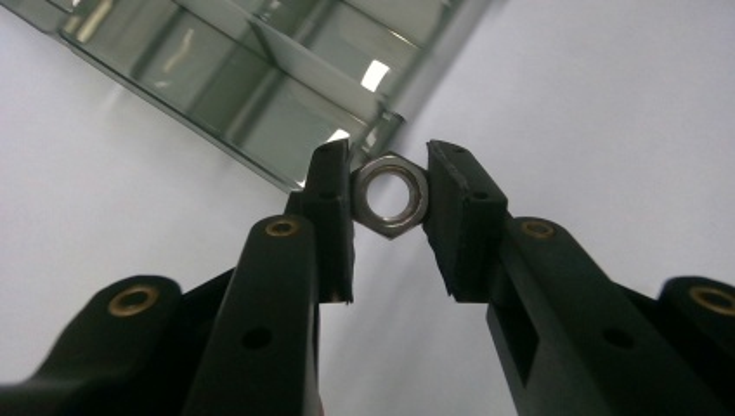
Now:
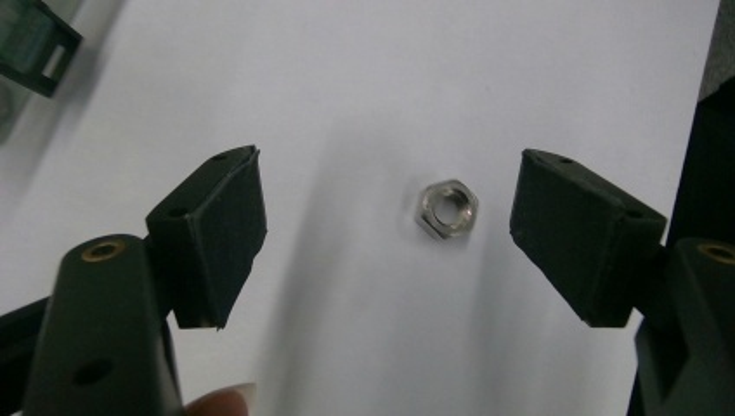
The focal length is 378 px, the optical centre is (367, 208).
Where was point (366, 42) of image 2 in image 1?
[614, 162]
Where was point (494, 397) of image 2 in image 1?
out of view
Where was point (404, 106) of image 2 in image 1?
[636, 223]
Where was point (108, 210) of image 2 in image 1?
[394, 262]
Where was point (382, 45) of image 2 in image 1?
[626, 168]
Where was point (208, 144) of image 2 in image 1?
hidden
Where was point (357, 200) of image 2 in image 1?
hidden
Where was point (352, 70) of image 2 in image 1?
[598, 184]
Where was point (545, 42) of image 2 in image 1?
out of view
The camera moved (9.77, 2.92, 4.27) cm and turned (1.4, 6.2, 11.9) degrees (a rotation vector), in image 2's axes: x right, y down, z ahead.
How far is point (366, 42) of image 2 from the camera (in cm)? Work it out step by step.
Match in image 1: (614, 162)
Lens distortion: small
Corrected for the turn = (614, 162) rotated by (-1.4, -6.2, -11.9) degrees = (546, 131)
Disparity in x = 546 - 366 = 180 px
Pixels from centre = 546 - 367 = 179 px
Depth = (focal length * move right - pixels from centre * move ahead) / disparity = (378 * 9.77 - 179 * 4.27) / 180 = (3693.06 - 764.33) / 180 = 2928.73 / 180 = 16.3 cm
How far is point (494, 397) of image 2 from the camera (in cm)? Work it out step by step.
Match in image 1: out of view, so can't triangulate
Depth ~ 14.6 cm
